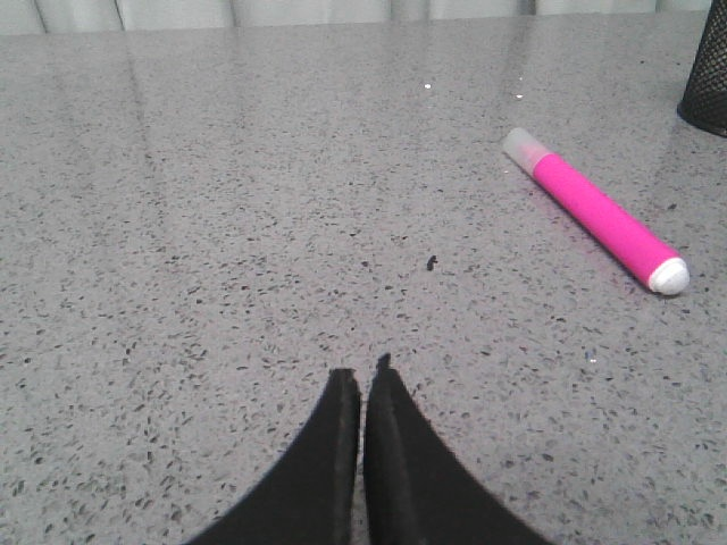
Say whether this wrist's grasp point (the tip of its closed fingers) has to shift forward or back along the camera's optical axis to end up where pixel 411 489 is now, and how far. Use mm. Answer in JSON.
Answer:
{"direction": "back", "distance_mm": 44}

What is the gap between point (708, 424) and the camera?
6.46 inches

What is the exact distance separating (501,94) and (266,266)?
9.57 inches

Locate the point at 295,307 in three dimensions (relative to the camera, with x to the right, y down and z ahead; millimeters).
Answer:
(-26, 22, 211)

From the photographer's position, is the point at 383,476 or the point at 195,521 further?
the point at 195,521

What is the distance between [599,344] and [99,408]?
0.535ft

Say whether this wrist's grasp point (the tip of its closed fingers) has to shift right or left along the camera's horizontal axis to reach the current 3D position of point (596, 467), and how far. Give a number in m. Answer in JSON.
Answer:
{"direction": "right", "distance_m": 0.064}

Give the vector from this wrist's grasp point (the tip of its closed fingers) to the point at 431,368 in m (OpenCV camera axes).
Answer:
(0.022, 0.006, 0.068)

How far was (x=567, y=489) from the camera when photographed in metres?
0.149

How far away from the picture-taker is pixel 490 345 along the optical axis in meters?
0.192

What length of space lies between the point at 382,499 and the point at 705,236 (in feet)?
0.716

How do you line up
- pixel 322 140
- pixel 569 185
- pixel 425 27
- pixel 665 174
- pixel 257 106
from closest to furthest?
pixel 569 185 < pixel 665 174 < pixel 322 140 < pixel 257 106 < pixel 425 27

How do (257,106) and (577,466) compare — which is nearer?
(577,466)

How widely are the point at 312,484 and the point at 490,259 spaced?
173 mm

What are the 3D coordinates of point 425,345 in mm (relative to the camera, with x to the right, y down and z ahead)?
(21, 33, 193)

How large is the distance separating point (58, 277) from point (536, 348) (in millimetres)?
188

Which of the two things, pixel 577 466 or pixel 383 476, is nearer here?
pixel 383 476

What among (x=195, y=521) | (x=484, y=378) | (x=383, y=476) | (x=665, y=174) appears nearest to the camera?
(x=383, y=476)

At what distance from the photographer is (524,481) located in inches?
5.94

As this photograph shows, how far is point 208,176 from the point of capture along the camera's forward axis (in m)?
0.302

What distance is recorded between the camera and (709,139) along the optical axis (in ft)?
1.063

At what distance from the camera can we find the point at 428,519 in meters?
0.066

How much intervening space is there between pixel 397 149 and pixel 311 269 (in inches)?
4.89

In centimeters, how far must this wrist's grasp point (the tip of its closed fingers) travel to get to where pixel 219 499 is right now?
5.9

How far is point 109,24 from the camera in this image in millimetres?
548

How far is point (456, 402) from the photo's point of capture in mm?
173

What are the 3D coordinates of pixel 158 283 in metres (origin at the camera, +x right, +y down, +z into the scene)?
(-0.082, 0.013, 0.225)
